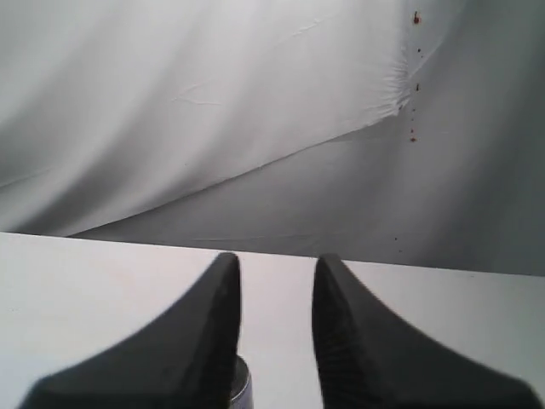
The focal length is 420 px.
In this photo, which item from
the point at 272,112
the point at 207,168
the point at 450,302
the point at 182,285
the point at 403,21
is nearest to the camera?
the point at 450,302

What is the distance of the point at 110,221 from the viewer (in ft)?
3.685

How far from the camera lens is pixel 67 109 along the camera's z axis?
98.8 cm

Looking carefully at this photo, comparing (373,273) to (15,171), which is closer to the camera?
(373,273)

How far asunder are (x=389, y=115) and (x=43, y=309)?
73.1cm

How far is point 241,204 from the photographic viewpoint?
1058 mm

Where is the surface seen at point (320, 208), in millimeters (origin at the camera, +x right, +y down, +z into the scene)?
(119, 52, 1031)

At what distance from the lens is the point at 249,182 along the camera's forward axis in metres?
1.026

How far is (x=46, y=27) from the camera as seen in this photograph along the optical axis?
90.7 centimetres

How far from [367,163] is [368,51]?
0.248 metres

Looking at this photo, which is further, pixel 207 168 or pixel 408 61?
pixel 207 168

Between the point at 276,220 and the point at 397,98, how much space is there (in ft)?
1.351

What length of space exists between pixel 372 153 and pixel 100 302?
24.82 inches

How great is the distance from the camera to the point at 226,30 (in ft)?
2.850

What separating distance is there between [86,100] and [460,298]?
2.840 ft

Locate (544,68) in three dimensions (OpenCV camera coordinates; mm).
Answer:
(535, -233, 831)

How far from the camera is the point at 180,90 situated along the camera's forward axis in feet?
3.079

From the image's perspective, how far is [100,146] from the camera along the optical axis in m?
1.012

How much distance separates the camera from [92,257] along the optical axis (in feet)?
2.536

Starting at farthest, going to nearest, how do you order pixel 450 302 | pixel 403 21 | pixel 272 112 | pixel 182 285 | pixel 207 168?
1. pixel 207 168
2. pixel 272 112
3. pixel 403 21
4. pixel 182 285
5. pixel 450 302

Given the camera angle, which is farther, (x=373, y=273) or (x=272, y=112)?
(x=272, y=112)

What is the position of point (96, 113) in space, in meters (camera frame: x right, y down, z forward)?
(-0.408, -0.171, 0.982)

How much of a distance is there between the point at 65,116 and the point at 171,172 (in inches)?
10.89
